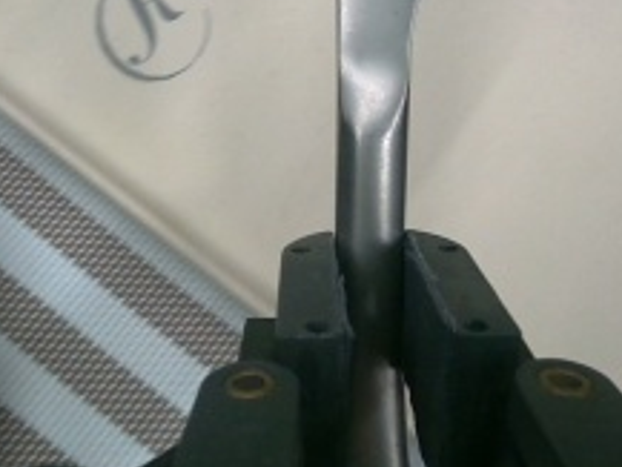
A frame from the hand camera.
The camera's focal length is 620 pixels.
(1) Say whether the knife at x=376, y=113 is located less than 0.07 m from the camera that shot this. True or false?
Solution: False.
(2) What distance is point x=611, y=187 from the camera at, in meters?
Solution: 0.180 m from the camera.
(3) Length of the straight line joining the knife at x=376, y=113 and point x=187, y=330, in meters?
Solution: Close to 0.083 m.
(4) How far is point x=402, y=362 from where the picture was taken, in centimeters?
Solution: 9.2 cm or so.
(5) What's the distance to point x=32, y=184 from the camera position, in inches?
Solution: Estimated at 6.1 in.
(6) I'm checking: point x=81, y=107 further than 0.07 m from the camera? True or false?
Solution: True.
